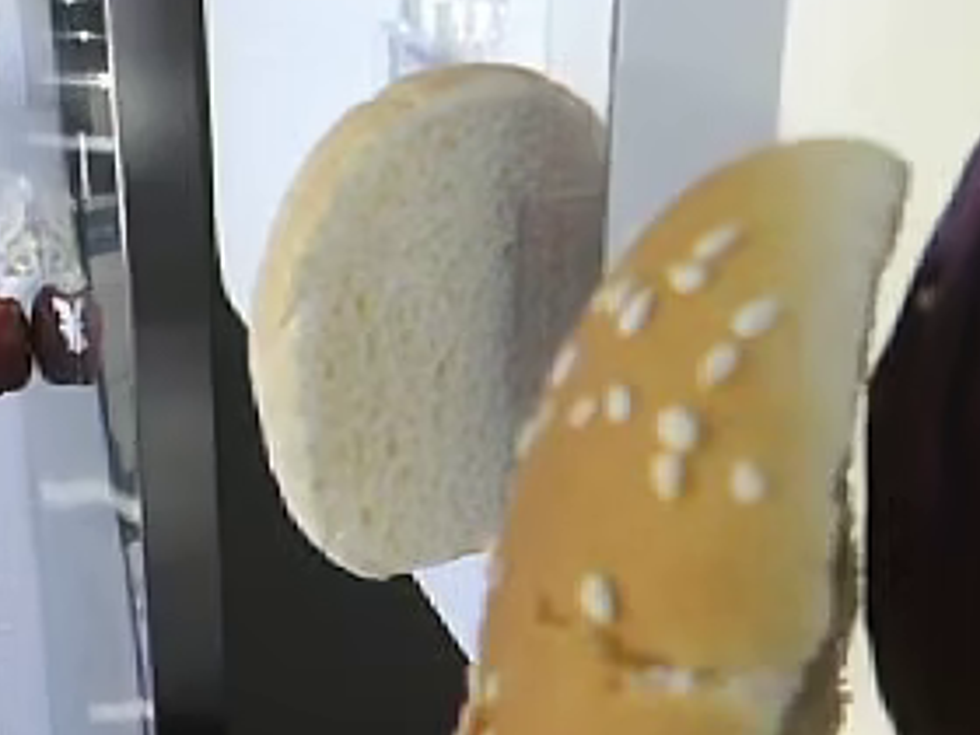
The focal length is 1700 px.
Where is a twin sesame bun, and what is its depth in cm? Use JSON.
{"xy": [439, 236], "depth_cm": 26.8}
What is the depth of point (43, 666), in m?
1.711
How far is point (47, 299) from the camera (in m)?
1.255
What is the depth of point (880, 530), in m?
0.154
